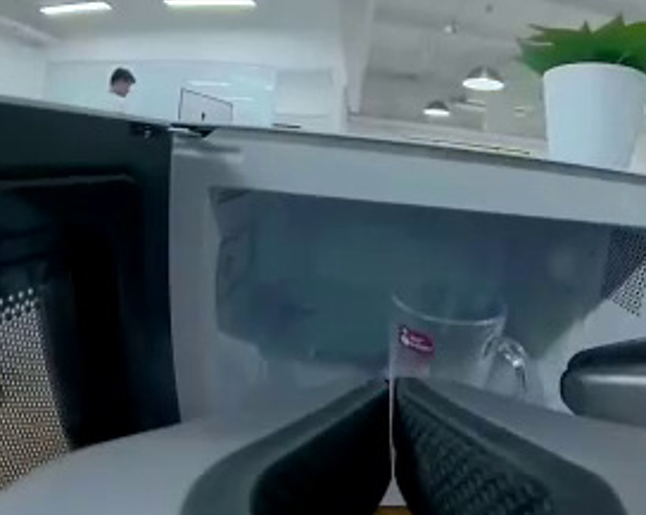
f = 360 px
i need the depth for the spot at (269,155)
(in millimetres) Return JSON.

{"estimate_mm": 177}

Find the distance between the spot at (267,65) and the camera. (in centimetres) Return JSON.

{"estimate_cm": 557.3}

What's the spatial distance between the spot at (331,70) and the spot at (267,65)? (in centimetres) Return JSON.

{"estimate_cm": 109.7}

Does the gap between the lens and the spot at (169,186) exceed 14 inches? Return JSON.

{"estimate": false}

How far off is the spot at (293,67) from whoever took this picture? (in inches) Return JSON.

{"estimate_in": 220.6}

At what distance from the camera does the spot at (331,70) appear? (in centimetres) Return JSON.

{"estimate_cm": 564.4}

